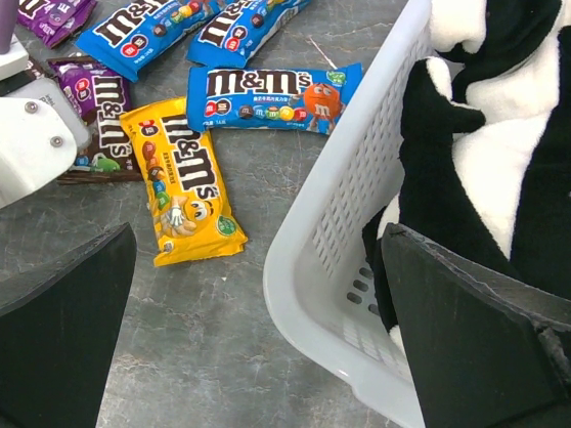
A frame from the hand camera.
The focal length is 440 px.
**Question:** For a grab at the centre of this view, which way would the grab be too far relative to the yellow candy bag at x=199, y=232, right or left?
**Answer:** Right

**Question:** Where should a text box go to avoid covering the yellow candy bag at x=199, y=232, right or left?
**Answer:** Right

